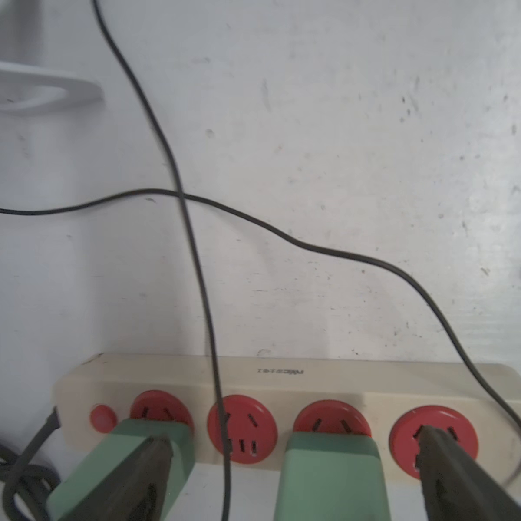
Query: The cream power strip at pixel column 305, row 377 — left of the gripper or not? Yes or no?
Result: no
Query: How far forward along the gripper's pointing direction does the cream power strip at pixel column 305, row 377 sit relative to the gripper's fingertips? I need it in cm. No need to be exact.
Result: approx. 4 centimeters
